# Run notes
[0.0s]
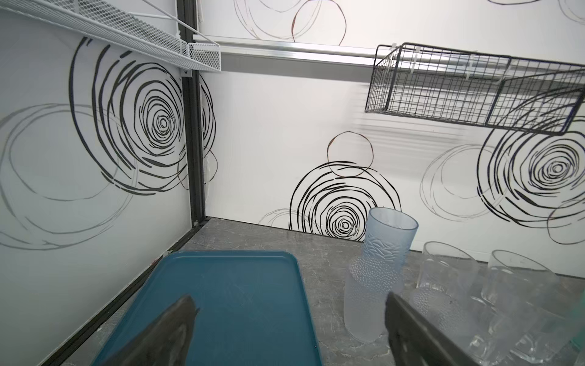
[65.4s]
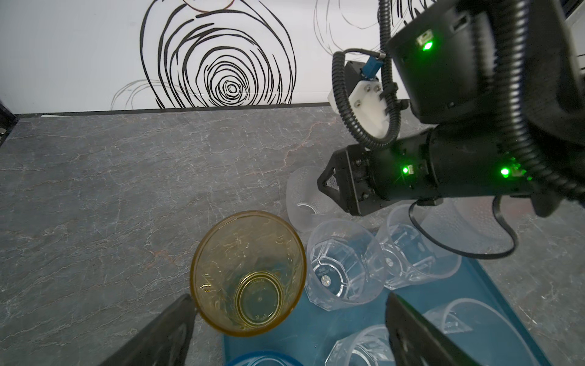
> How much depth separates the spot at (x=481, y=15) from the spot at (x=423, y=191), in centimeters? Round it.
7
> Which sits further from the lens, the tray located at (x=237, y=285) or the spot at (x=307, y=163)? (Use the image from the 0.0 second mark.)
spot at (x=307, y=163)
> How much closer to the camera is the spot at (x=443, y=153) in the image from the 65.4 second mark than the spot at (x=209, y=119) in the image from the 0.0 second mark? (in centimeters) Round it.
43
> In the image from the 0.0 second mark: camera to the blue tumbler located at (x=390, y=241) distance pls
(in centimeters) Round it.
35
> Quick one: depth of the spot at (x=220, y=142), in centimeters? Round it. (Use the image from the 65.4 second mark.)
40
